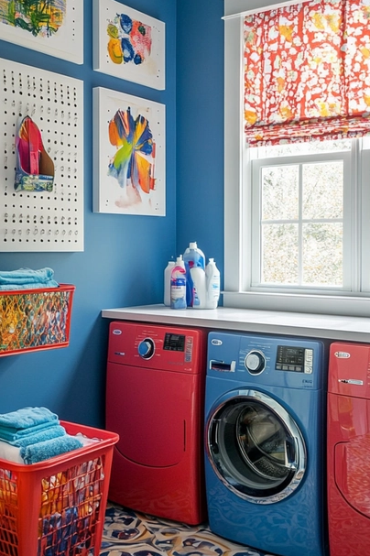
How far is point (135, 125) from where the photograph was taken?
333 centimetres

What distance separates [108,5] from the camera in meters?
3.13

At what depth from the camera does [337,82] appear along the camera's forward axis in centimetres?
312

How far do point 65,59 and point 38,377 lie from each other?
4.58ft

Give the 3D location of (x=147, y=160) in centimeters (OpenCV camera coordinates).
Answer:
(-19, -60, 344)

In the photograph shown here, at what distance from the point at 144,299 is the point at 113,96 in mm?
1032

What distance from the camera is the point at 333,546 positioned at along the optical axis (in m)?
2.52

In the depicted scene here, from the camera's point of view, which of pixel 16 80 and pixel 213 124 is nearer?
pixel 16 80

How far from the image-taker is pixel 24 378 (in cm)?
282

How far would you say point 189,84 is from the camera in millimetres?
3631

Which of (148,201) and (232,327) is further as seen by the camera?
(148,201)

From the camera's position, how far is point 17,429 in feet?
7.67

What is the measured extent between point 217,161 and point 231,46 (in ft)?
1.95

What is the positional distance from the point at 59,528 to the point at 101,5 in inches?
89.3

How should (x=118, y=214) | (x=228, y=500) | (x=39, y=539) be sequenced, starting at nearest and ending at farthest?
1. (x=39, y=539)
2. (x=228, y=500)
3. (x=118, y=214)

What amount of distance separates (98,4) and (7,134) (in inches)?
35.1

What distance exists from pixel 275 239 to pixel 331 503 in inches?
55.2

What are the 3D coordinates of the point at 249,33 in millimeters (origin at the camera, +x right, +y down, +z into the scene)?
(328, -1245, 3402)

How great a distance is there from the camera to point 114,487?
3110 millimetres

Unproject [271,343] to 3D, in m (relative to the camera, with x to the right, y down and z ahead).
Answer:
(0.34, 0.25, 2.65)

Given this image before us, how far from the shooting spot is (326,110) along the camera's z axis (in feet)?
10.4

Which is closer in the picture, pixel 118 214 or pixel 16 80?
pixel 16 80

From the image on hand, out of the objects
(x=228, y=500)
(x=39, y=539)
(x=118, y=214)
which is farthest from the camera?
(x=118, y=214)
